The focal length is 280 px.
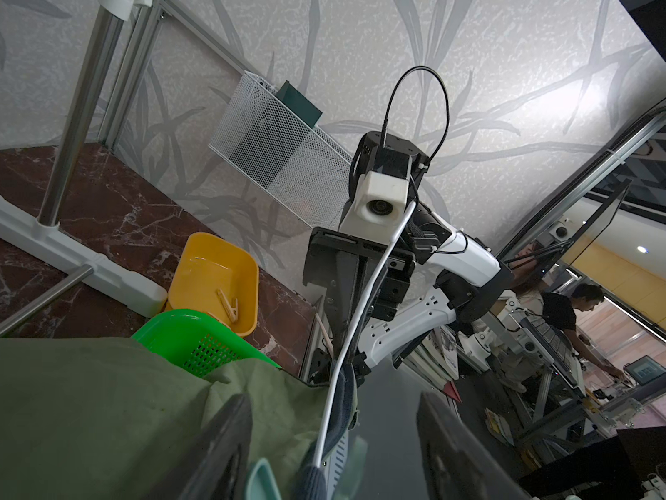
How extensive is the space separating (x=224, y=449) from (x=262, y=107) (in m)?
0.657

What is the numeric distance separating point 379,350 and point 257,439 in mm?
356

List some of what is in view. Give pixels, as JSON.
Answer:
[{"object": "thin black cable", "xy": [416, 68]}]

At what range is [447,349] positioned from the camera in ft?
3.302

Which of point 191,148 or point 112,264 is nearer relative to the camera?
point 112,264

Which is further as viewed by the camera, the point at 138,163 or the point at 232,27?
the point at 138,163

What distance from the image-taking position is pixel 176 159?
0.783 m

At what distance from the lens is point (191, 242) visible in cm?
59.2

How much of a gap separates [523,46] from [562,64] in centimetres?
9.6

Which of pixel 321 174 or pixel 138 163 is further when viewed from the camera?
pixel 138 163

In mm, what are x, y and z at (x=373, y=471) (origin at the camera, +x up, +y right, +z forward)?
(-415, 80, 561)

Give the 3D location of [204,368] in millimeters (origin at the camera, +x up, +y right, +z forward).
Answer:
(-179, -209, 456)

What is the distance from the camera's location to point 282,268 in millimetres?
876

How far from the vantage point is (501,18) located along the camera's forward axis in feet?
1.963

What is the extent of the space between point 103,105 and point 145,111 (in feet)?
0.293

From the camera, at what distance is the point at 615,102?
63.1 centimetres

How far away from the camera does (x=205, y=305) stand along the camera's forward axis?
575 mm

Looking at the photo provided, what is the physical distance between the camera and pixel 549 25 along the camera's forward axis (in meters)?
0.593
